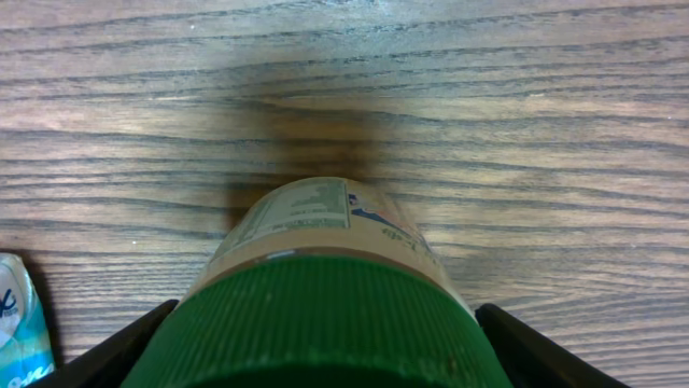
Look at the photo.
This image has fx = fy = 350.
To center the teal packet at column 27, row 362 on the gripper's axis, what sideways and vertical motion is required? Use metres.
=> left: 0.104m; down: 0.028m
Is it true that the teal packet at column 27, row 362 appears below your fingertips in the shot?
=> yes
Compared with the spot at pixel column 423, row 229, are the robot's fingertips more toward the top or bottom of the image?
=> bottom
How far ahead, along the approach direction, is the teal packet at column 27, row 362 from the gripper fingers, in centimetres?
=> 0.9cm
